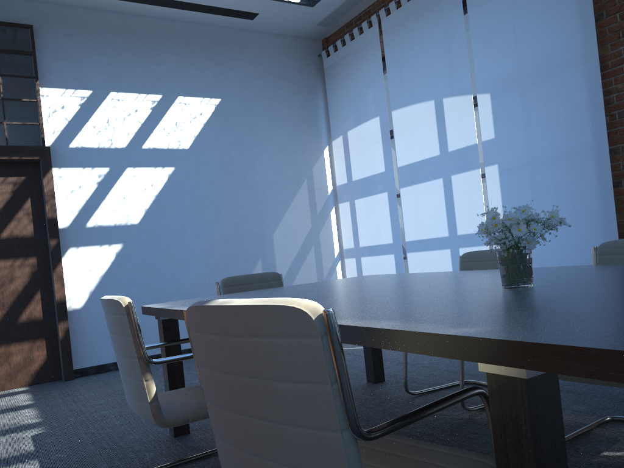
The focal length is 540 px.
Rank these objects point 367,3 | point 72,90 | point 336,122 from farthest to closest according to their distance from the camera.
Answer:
point 336,122 → point 367,3 → point 72,90

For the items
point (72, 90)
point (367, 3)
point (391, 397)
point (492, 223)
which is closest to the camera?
point (492, 223)

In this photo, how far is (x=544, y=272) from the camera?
8.35ft

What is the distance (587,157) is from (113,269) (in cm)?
477

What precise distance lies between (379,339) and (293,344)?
311 millimetres

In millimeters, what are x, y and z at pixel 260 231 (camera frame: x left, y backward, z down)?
(656, -6884, -302)

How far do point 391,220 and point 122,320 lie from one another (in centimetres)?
463

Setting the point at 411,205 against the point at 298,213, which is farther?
the point at 298,213

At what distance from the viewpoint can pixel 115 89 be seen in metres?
6.06

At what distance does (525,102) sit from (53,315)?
5.09 meters

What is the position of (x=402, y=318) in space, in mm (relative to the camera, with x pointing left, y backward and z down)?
(-242, -1445, 168)

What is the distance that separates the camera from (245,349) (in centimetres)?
117

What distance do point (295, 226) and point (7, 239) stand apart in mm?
3326

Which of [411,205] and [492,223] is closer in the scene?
[492,223]

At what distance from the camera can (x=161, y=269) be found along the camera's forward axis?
6.21 meters

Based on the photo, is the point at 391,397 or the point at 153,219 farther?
the point at 153,219

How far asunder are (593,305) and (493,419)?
41 centimetres

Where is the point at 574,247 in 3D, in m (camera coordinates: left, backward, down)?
(-2.19, -4.51, -0.07)

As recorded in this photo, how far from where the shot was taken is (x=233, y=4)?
6237mm

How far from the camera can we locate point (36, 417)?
13.7 ft

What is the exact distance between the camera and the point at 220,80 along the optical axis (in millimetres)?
6721

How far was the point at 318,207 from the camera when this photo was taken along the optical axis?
7.35 m

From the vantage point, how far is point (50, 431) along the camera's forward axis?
12.2 feet
